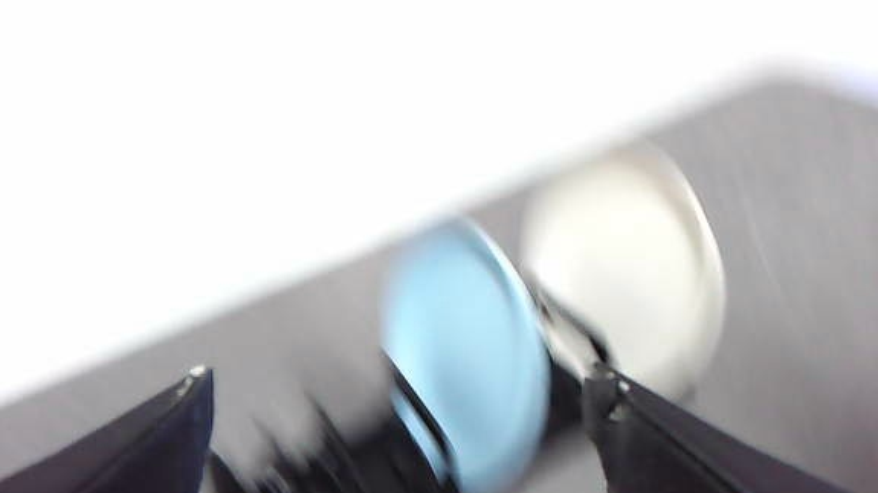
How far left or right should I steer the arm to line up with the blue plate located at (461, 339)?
Estimate: 5.1 cm to the right.
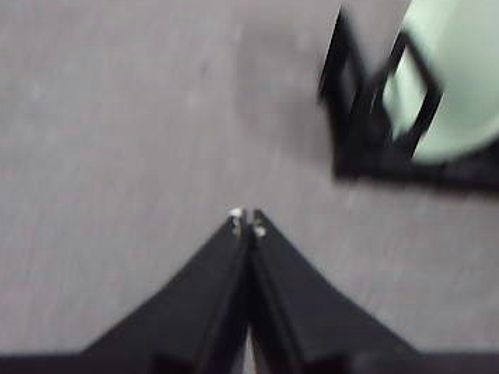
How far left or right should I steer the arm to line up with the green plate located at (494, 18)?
Estimate: 18.3 cm to the right.
